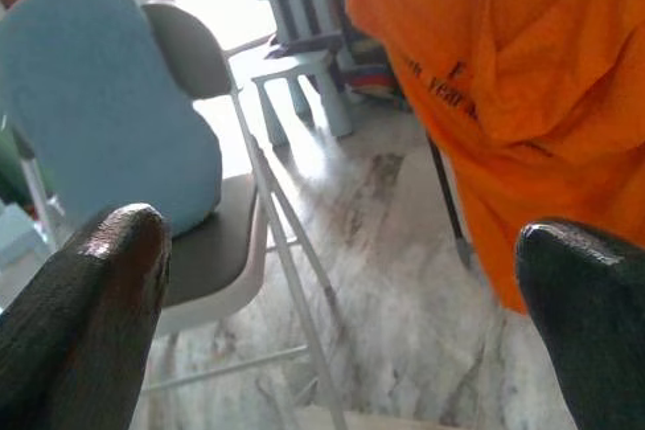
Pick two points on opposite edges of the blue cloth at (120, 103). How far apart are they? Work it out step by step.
Physical size ≈ 25.9 cm
Endpoints: (35, 154), (170, 75)
Apparent size = √((170 - 35)² + (154 - 75)²) = 156 px
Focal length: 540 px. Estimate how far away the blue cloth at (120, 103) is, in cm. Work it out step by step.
Depth = focal length · physical size / apparent size = 540 · 25.9 / 156 = 89.7 cm
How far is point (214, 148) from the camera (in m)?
0.90
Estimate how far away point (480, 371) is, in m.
0.98
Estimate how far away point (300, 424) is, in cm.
101.3
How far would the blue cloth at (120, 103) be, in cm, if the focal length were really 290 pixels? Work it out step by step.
Depth = focal length · physical size / apparent size = 290 · 25.9 / 156 = 48.1 cm
